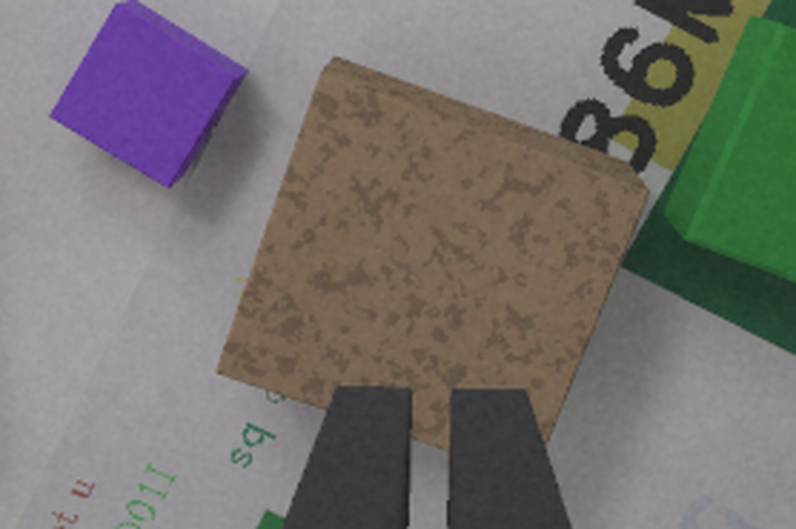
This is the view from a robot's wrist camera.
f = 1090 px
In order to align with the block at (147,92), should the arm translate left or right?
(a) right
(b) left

b

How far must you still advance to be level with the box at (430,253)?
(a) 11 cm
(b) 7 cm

a

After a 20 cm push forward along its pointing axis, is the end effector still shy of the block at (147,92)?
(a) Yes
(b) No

b

